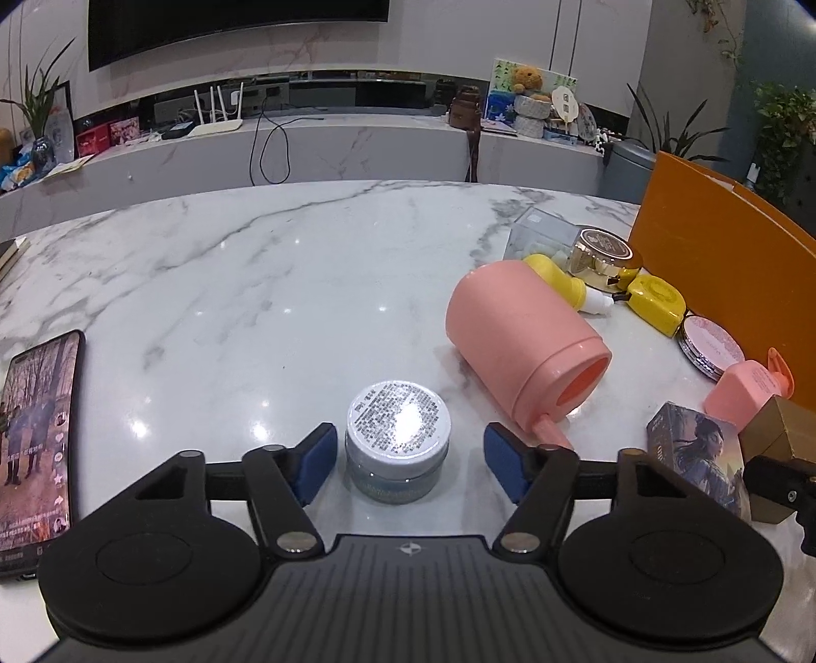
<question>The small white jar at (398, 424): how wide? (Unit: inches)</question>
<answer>About 1.4in across.</answer>
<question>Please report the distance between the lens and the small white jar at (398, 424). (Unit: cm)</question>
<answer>About 13.6cm from the camera.</answer>
